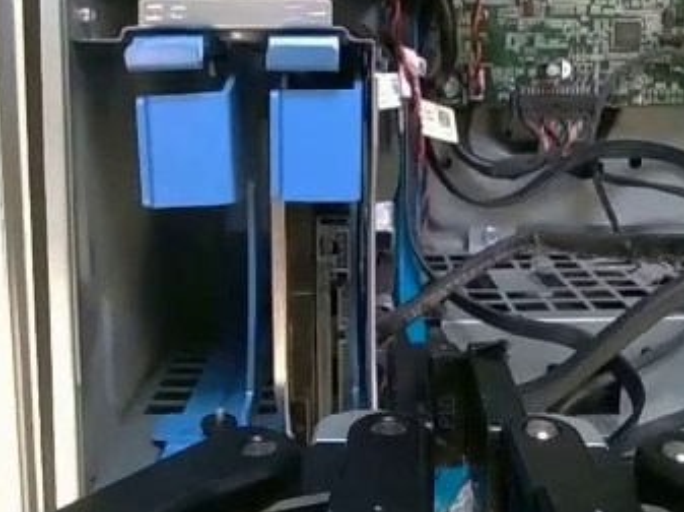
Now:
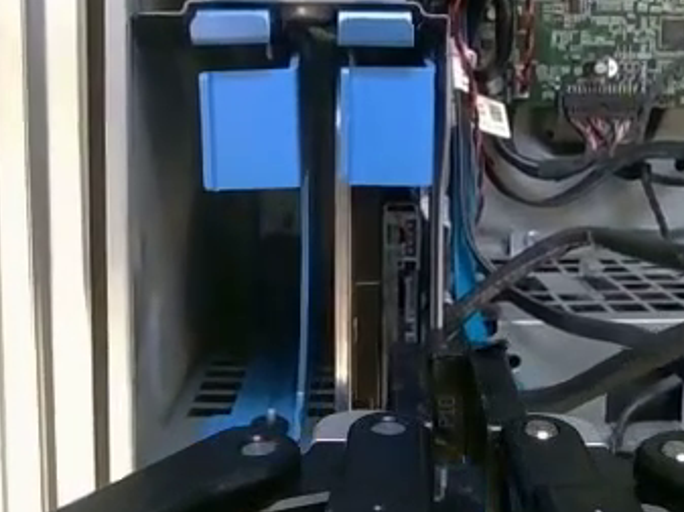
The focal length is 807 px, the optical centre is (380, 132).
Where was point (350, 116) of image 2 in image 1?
[280, 137]
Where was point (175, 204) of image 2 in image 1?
[128, 211]
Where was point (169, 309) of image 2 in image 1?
[124, 314]
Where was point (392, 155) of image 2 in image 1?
[321, 173]
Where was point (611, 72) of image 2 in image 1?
[565, 73]
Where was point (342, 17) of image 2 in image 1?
[271, 42]
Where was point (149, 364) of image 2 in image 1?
[99, 368]
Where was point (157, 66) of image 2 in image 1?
[99, 86]
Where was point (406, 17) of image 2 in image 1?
[333, 42]
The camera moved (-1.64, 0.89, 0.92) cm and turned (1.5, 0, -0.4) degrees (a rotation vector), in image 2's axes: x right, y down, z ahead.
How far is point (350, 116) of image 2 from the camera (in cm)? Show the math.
Match in image 1: (280, 137)
Lens distortion: small
With the camera's turn undone = (280, 137) rotated by (-1.5, 0, 0.4) degrees = (280, 157)
Shift in x = 280 - 350 = -70 px
Pixels from centre = 280 - 380 = -100 px
Depth = (focal length * move right - pixels from centre * move ahead) / shift = (807 * (-1.64) - (-100) * 0.92) / (-70) = (-1323.48 - (-92)) / (-70) = -1231.48 / (-70) = 17.6 cm
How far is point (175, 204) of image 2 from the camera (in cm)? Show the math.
Match in image 1: (128, 211)
Lens distortion: small
With the camera's turn undone = (128, 211) rotated by (-1.5, 0, 0.4) degrees = (127, 231)
Shift in x = 127 - 175 = -48 px
Pixels from centre = 127 - 380 = -253 px
Depth = (focal length * move right - pixels from centre * move ahead) / shift = (807 * (-1.64) - (-253) * 0.92) / (-48) = (-1323.48 - (-232.76)) / (-48) = -1090.72 / (-48) = 22.7 cm
